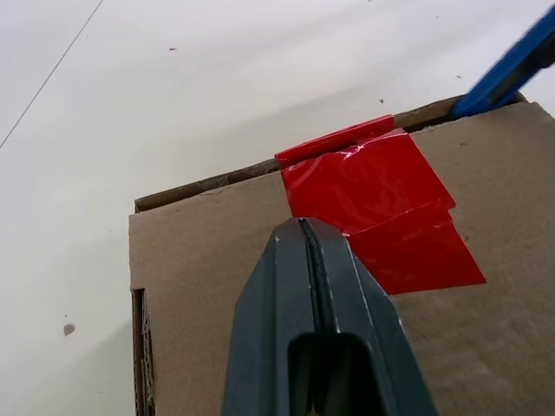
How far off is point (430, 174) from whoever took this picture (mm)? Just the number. 110
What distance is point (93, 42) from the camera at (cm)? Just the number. 27.6
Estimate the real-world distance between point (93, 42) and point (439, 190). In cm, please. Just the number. 29.3
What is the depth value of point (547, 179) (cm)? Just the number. 10.5
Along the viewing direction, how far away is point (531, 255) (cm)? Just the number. 9.3
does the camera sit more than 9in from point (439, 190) No.
